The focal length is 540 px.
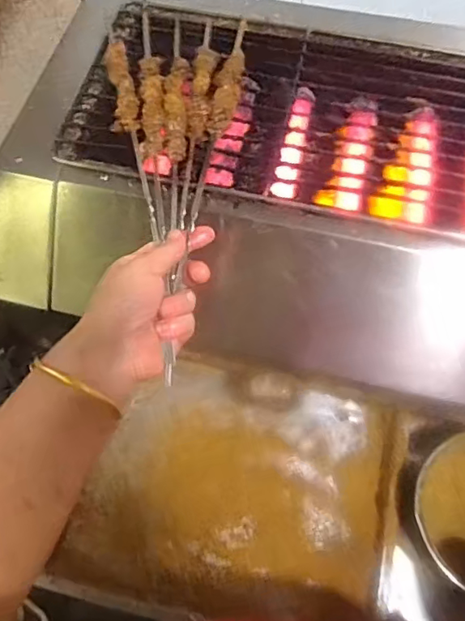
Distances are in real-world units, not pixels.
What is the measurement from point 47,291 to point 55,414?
8.58 inches

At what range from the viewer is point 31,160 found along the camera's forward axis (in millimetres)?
498

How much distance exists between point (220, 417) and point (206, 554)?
14.6 centimetres

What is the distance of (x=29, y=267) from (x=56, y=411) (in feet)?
0.746

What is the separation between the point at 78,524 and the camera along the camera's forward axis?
1.914 feet

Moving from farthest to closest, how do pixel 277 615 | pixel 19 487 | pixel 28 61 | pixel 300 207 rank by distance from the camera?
pixel 28 61
pixel 277 615
pixel 300 207
pixel 19 487

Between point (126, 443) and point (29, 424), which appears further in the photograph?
point (126, 443)

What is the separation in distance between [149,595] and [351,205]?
1.433ft

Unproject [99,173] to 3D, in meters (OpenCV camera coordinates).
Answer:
(-0.121, -0.124, 0.490)

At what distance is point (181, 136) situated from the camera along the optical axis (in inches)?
18.41

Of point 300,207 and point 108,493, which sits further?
point 108,493

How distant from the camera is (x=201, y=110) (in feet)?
1.583

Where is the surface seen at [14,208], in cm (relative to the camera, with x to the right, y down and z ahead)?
(-20.7, -9.6, 51.0)

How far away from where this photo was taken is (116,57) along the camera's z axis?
0.498m

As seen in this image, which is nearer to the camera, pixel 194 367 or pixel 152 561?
pixel 152 561

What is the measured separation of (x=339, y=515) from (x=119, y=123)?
1.519 ft

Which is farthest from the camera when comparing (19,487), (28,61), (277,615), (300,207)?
(28,61)

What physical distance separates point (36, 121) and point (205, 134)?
0.546ft

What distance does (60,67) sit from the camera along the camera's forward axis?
543 millimetres

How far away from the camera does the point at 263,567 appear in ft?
1.881

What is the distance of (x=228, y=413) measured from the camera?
2.099 ft

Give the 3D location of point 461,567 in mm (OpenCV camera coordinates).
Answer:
(233, 261, 560)

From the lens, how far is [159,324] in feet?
1.359
